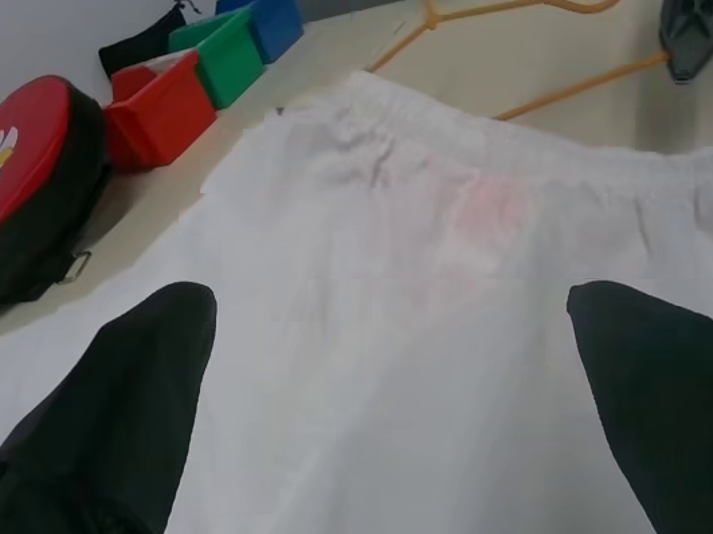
Tell me how far into the scene the shorts at pixel (430, 337) sits, measured from the camera. Use m.

The distance between the lens and the shorts at pixel (430, 337) is 0.230m.

depth of pixel (255, 454)
Use m.

In this image, the depth of pixel (255, 454) is roughly 0.218m.

Quick one: depth of the waistband at pixel (501, 146), in m?

The photo places the waistband at pixel (501, 146) at a depth of 0.309m.

Between the shorts at pixel (430, 337) and the waistband at pixel (501, 146), how far is it, in m?

A string stretched from the waistband at pixel (501, 146) to the shorts at pixel (430, 337) would measure 0.139m.

So how far away from us is pixel (85, 421) in this picture, in m?

Measured from the camera, pixel (85, 421) is 0.061m away.

Quick one: pixel (433, 428) or pixel (151, 3), which is farther out from the camera?

Comparing how far pixel (151, 3) and pixel (433, 428) are from the camera, the farther is pixel (151, 3).

Pixel (364, 219) — depth, in m?

The distance between the lens and pixel (364, 219) is 0.309m.

Is it the case that pixel (476, 380) lies farther from the camera than pixel (343, 294)?

no

